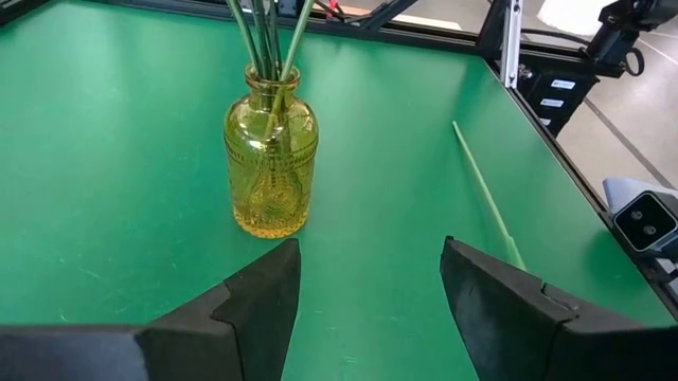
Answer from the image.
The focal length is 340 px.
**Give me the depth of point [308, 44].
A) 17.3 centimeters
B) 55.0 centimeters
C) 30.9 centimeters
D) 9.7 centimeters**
B) 55.0 centimeters

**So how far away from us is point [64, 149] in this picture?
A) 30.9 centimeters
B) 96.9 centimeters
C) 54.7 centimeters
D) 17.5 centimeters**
A) 30.9 centimeters

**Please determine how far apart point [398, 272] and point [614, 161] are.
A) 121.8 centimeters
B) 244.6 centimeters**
B) 244.6 centimeters

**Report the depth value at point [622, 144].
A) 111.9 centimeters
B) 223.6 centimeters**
B) 223.6 centimeters

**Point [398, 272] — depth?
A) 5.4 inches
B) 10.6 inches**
B) 10.6 inches

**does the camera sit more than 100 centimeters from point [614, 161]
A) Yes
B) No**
A) Yes

